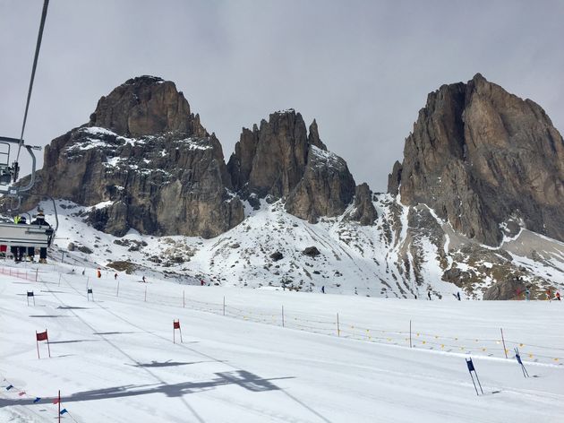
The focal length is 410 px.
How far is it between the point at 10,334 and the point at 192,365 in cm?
1065

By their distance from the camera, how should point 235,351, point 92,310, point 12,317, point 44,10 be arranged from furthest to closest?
point 92,310, point 12,317, point 235,351, point 44,10

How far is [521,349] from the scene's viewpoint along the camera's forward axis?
20.0 metres

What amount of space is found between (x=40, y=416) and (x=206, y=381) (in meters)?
4.80

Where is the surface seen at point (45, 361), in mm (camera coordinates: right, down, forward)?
(-8740, 5535, 14977)

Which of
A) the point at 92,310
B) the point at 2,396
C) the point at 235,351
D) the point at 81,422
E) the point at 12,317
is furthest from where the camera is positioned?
the point at 92,310

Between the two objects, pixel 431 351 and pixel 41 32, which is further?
pixel 431 351

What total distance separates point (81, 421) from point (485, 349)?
18.3 m

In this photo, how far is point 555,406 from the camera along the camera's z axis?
10.6 m

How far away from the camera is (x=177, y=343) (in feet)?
64.5

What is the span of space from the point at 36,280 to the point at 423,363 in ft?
149

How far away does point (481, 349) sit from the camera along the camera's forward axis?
20.3 m

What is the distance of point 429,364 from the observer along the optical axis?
16453 mm

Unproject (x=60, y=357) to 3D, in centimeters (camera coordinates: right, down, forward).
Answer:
(-860, 565, 1575)

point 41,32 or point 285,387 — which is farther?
point 285,387

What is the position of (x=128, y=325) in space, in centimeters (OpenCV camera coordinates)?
(-925, 688, 2445)

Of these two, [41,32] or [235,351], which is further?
[235,351]

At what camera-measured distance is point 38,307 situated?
1112 inches

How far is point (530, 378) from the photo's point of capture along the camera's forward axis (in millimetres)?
13891

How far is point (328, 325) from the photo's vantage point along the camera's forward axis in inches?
1151

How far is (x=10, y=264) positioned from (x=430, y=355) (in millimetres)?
64449

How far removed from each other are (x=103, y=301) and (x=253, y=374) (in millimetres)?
25511

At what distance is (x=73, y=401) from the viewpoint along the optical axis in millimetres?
10609
